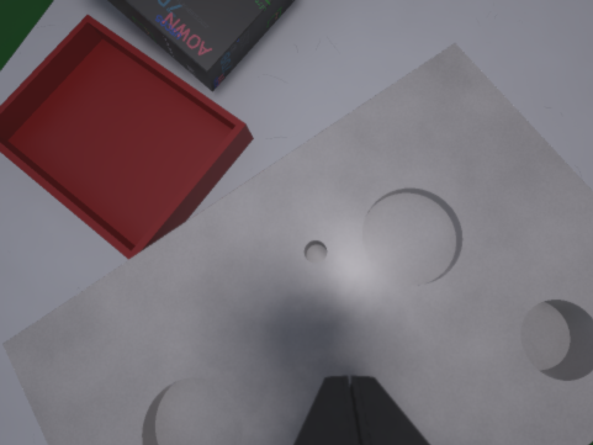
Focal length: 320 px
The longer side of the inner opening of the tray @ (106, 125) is 4.0 in.
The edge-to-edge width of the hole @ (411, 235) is 1.5 in.
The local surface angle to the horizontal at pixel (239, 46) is 72 degrees.
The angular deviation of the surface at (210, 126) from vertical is 90 degrees.
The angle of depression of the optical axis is 76 degrees.
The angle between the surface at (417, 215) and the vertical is 90 degrees.
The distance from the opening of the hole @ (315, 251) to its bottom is 0.4 in.
